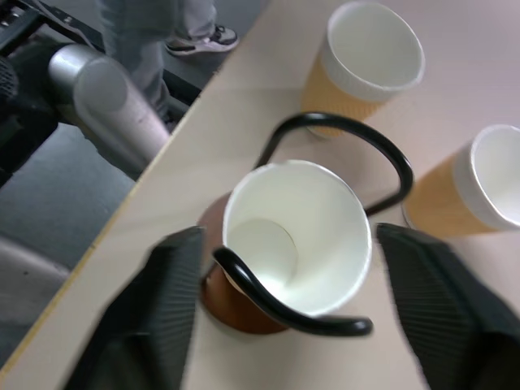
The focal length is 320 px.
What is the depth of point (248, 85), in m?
0.283
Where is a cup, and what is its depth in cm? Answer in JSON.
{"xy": [369, 60], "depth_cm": 25.4}
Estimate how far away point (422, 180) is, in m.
0.258
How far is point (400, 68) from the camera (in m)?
0.237
